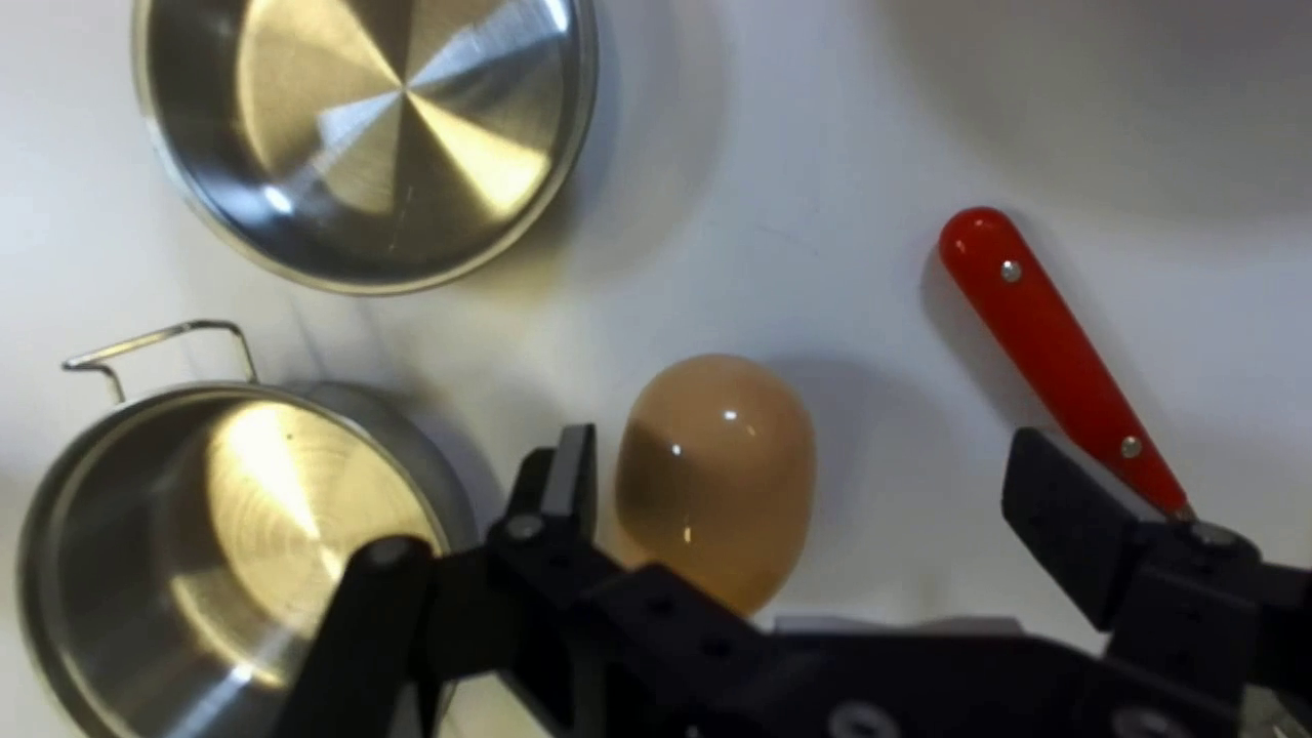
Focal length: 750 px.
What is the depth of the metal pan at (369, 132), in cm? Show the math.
Physical size ≈ 9.6 cm
Edge pixels: (156, 147), (581, 147)
Size in the image = 581 - 156 = 425 px
Depth = focal length · physical size / size in the image = 750 · 9.6 / 425 = 16.9 cm
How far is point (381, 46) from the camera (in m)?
0.185
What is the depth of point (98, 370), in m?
0.207
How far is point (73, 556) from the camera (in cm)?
18.1
